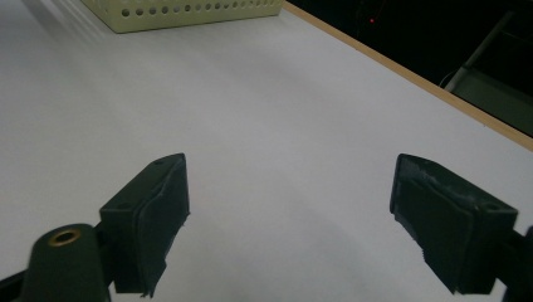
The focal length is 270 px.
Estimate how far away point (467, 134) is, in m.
0.313
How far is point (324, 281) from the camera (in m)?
0.156
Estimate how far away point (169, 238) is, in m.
0.080
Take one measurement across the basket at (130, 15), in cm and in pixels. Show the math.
Real size ≈ 24.7 cm
Opposite edges: (97, 16), (270, 16)
Size in the image = 270 - 97 = 173 px
